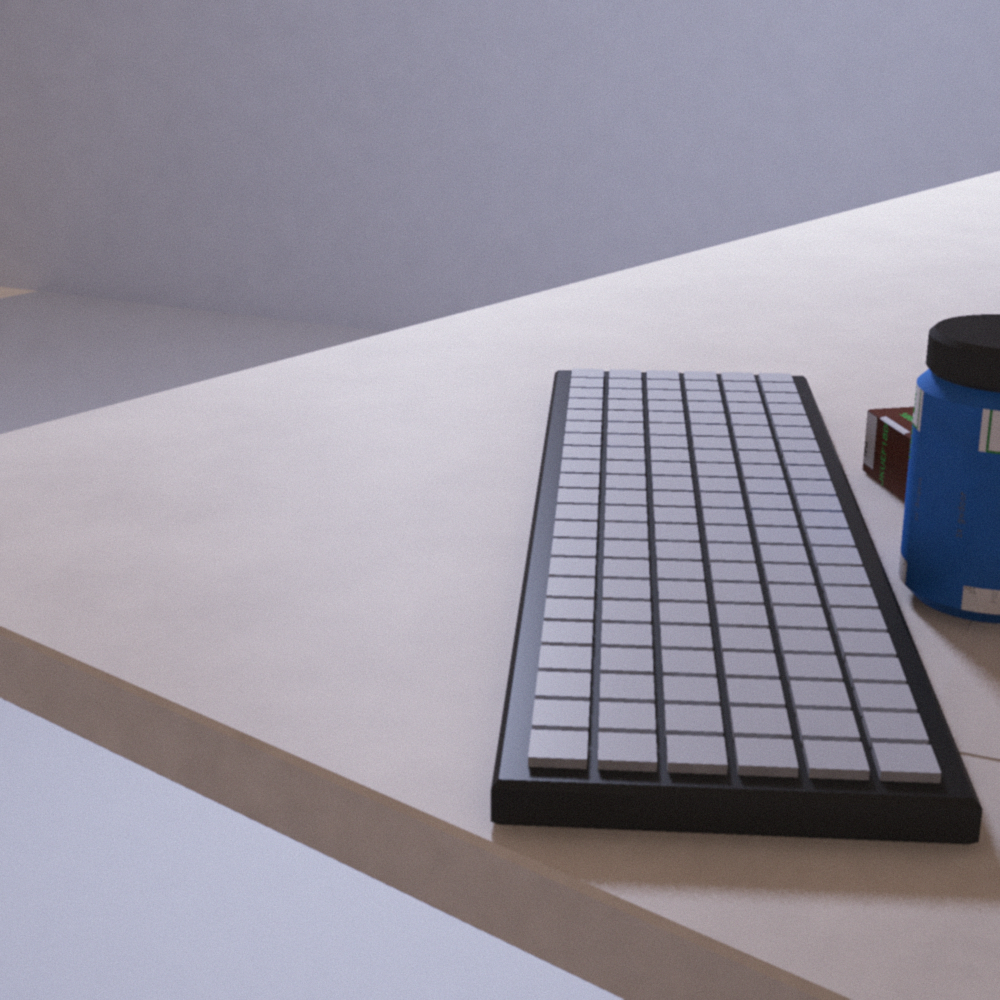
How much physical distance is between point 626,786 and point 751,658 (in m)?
0.086

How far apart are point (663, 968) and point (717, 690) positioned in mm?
102

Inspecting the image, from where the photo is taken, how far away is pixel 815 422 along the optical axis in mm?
753

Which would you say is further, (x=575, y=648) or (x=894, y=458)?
(x=894, y=458)

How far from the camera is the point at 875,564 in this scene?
58.5cm

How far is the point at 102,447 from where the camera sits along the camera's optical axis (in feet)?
2.484

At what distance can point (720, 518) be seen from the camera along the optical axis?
62.1 centimetres

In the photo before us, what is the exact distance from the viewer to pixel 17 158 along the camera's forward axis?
5.261 m

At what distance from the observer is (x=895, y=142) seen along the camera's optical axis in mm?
4093

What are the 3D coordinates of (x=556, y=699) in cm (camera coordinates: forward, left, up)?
(47.7, -1.7, -5.9)

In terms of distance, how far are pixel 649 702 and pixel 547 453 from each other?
245 millimetres

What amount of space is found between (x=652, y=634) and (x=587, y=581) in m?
0.042

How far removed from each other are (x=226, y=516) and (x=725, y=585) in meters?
0.222

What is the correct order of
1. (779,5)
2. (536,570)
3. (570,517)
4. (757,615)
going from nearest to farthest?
(757,615), (536,570), (570,517), (779,5)

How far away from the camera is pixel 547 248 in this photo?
4.578 m

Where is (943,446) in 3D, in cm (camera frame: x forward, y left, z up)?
(55.5, -15.2, 1.8)

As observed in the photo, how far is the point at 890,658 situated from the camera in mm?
503

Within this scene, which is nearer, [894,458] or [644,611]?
[644,611]

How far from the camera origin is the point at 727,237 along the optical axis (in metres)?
4.350

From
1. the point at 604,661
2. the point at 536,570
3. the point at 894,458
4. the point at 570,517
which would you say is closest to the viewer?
the point at 604,661

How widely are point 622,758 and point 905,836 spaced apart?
0.078m

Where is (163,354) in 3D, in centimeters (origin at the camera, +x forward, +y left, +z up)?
(460.3, 95.7, 41.4)
